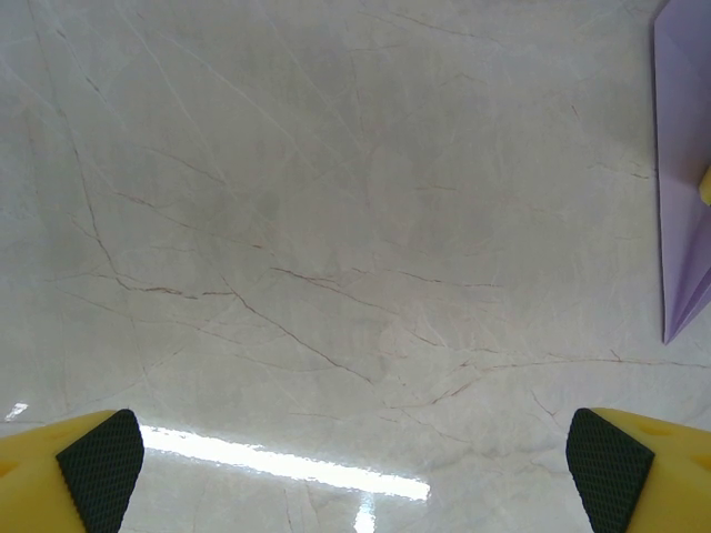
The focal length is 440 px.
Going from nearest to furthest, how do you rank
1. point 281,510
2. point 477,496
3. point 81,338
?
point 81,338
point 281,510
point 477,496

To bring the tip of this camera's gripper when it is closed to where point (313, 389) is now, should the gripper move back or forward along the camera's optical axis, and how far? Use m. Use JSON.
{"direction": "forward", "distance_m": 0.064}

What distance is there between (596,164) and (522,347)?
81 millimetres

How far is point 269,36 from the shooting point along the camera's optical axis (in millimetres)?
141

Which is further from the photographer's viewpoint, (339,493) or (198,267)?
(339,493)

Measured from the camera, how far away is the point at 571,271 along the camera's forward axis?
0.179 meters

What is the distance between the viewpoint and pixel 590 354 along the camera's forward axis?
18.6 centimetres

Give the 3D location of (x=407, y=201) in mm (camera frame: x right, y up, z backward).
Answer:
(21, 24, -159)

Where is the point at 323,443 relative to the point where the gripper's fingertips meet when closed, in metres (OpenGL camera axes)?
(-0.010, -0.029, -0.067)

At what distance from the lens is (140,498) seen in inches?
5.71

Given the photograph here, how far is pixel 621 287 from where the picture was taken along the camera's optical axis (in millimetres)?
187

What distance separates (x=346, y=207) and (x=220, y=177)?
43 mm

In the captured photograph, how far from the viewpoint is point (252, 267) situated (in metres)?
0.147

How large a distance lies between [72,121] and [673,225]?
23.6 cm

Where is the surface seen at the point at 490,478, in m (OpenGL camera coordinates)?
(0.059, -0.087, -0.179)

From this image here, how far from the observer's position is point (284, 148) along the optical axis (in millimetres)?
146

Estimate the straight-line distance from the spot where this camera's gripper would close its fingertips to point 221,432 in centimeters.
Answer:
7.6

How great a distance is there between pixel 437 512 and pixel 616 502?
4.43 inches

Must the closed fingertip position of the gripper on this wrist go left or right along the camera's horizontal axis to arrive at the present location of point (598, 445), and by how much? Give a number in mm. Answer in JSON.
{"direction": "right", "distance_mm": 47}

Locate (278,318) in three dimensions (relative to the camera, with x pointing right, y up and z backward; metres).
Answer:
(-0.025, -0.017, -0.151)

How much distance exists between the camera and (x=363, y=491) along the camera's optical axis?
166 millimetres

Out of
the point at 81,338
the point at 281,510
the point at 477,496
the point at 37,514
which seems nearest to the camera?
the point at 37,514

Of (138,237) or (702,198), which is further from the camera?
(702,198)

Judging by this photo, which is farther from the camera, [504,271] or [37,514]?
[504,271]

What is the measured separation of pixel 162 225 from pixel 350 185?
2.50 inches

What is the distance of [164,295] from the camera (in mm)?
141

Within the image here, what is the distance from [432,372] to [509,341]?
0.114 feet
